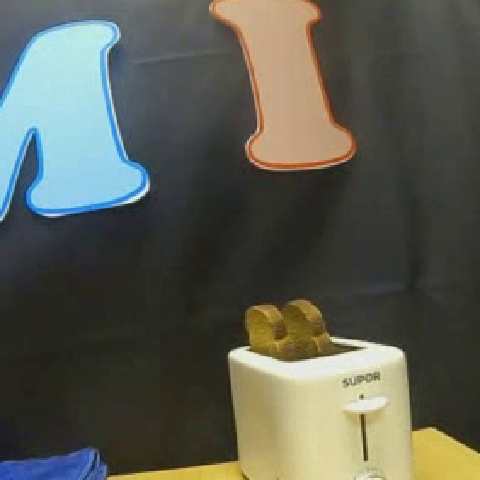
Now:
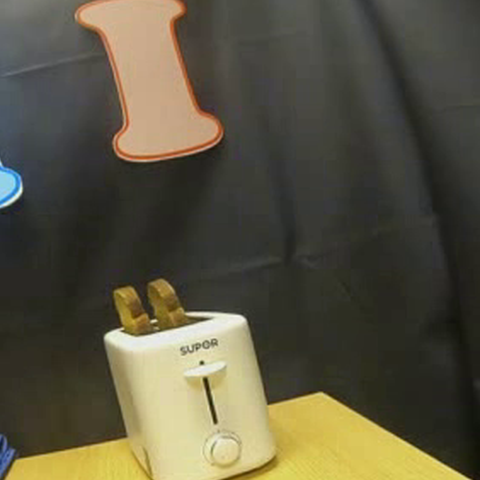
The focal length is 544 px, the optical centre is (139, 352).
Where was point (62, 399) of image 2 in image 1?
[165, 414]
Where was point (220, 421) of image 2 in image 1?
[370, 458]
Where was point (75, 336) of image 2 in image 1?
[189, 349]
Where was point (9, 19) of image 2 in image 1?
[135, 4]
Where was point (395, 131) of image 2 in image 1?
out of view
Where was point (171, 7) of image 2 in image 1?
[307, 11]
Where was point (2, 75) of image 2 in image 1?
[129, 62]
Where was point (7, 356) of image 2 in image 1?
[113, 364]
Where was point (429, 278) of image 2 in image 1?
out of view
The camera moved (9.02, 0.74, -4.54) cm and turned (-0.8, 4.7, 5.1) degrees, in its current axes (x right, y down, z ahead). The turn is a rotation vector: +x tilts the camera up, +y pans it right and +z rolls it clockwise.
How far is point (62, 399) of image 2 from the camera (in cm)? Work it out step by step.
Match in image 1: (165, 414)
Lens distortion: too large to triangulate
Estimated depth ~ 72.4 cm
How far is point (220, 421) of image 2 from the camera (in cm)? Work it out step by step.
Match in image 1: (370, 458)
Lens distortion: too large to triangulate
Estimated depth ~ 46.8 cm
